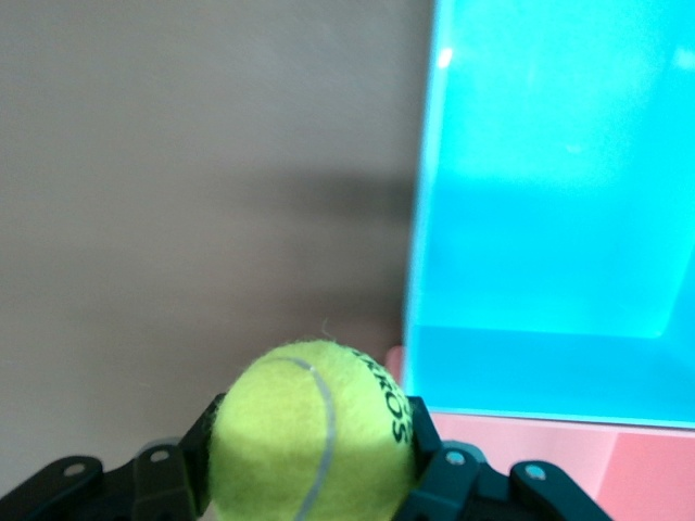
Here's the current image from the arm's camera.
The blue bin at x=543, y=216 and the yellow-green tennis ball at x=314, y=429: which one is nearer to the camera?
the yellow-green tennis ball

In this picture, how far from the camera is point x=483, y=228 (millimetres)?
327 mm

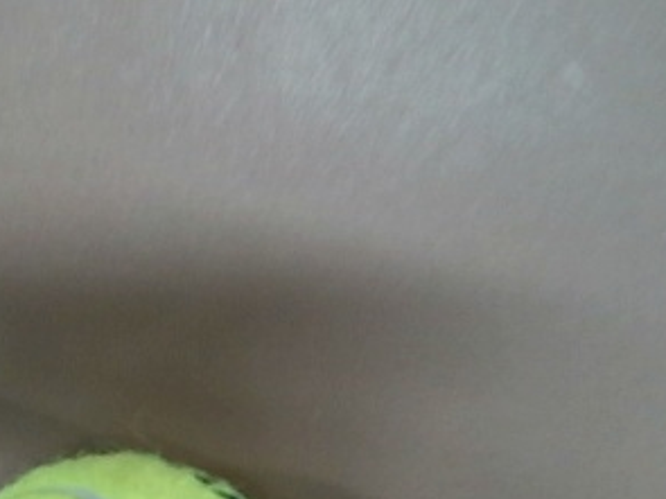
In this picture, how far from the camera is point x=272, y=193 (millimetres)?
158 mm

